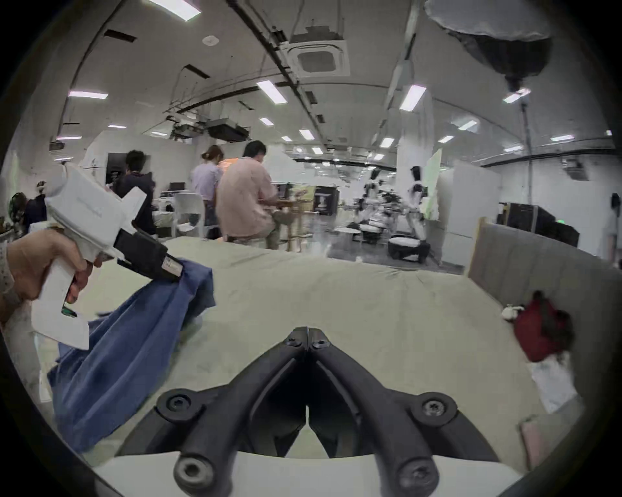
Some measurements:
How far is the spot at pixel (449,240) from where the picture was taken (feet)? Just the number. 8.1
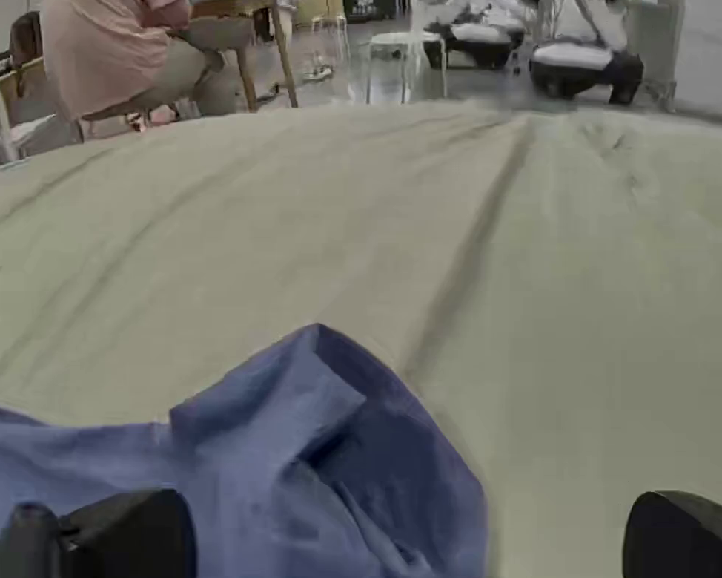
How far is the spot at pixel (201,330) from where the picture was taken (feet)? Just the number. 0.9
